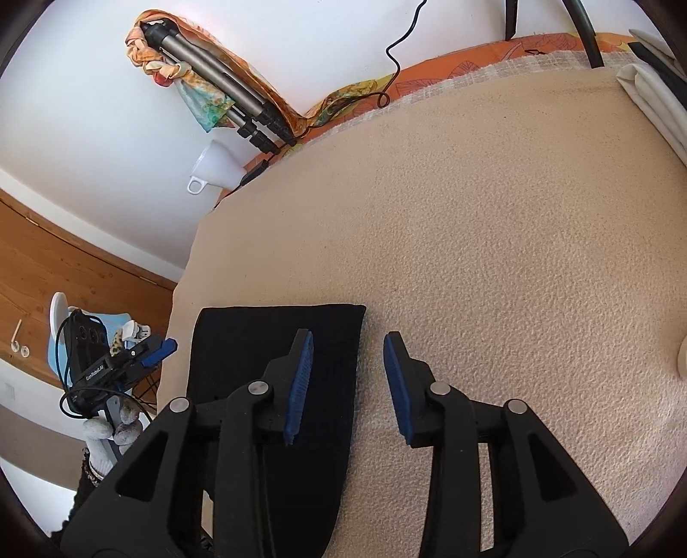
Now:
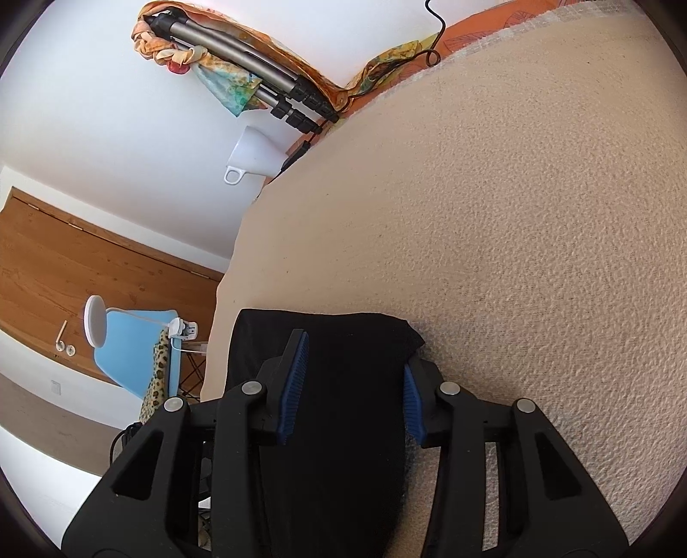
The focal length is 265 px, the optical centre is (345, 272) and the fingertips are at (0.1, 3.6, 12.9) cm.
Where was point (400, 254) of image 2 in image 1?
[340, 260]
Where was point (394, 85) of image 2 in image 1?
[347, 120]
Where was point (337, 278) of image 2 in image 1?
[290, 280]
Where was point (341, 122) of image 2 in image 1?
[298, 147]
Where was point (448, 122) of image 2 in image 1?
[384, 161]
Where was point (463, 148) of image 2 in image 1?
[392, 184]
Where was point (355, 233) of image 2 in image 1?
[305, 245]
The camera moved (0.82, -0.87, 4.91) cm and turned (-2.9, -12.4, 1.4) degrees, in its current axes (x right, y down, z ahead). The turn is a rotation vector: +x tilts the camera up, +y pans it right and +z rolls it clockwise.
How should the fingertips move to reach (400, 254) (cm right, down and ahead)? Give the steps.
Match in image 1: (340, 260)
Lens distortion: small
With the camera's turn undone = (340, 260) rotated by (2.9, 12.4, -1.4) degrees = (398, 246)
Parallax in y = 246 - 254 = -8 px, too small to triangulate
Depth ≈ 13.8 cm
Right of the camera = (x - centre x) × depth / focal length = (400 - 345) × 13.8 / 265 = 2.9 cm
Down from the camera = (y - centre y) × depth / focal length = (254 - 272) × 13.8 / 265 = -0.9 cm
Offset = (right, down, depth) - fingertips = (2.9, -0.9, 13.8) - (0.1, 3.6, 12.9) = (2.8, -4.5, 0.9) cm
Between the fingers? no
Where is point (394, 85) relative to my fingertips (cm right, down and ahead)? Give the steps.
Match in image 1: (347, 120)
Lens distortion: too large to triangulate
Depth ≈ 21.2 cm
Right of the camera ≈ 4.9 cm
Down from the camera ≈ -18.6 cm
Offset = (right, down, depth) - fingertips = (4.9, -18.6, 21.2) - (0.1, 3.6, 12.9) = (4.8, -22.2, 8.3) cm
Between the fingers? no
